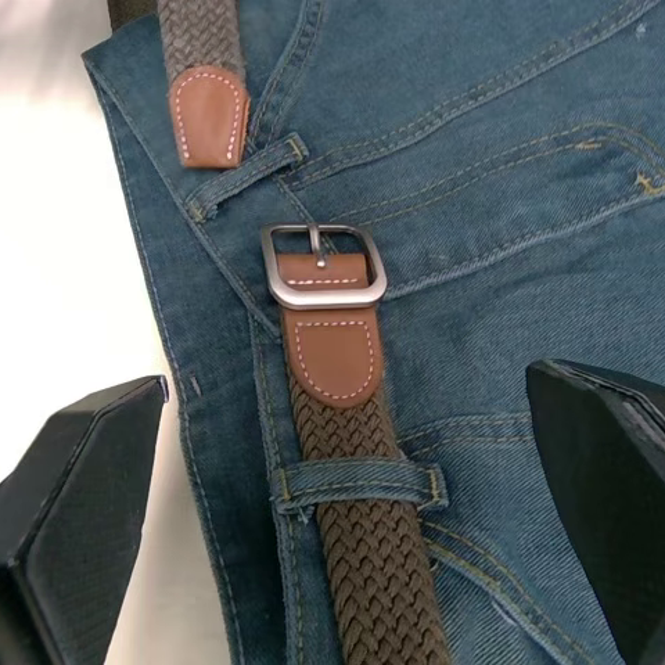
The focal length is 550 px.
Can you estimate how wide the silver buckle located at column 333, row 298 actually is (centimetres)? 4 centimetres
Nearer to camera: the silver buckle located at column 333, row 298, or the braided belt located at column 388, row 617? the braided belt
